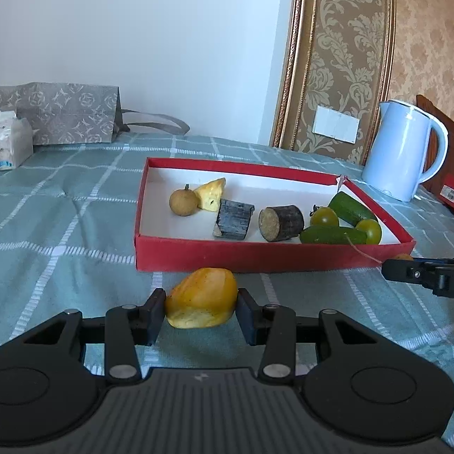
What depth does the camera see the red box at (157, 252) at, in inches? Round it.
8

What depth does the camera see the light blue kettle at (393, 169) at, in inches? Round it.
19

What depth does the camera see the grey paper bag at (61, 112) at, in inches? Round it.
17

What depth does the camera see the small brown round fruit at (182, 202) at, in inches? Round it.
10

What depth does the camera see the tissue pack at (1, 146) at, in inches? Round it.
13

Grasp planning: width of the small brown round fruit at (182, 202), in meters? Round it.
0.03

